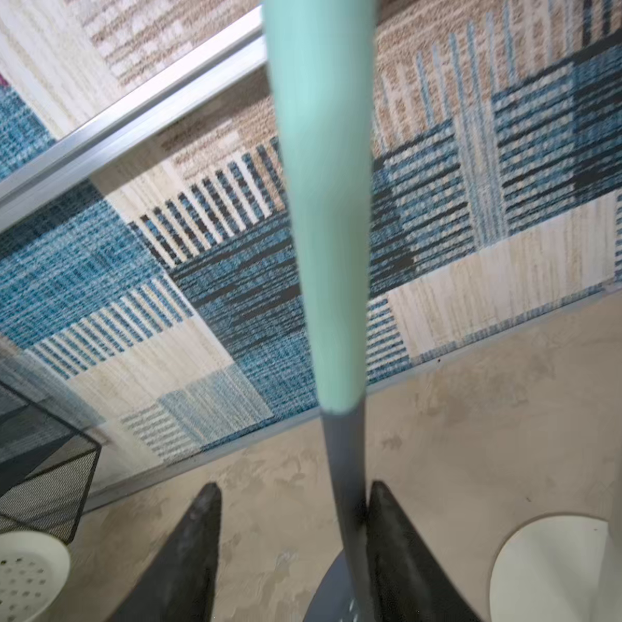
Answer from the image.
how much do we translate the arm in the plane perpendicular to the gripper's axis to target the teal handle
Give it in inches. Roughly is fine. Answer in JSON. Positive means right and down.

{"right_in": 0, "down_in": -4}

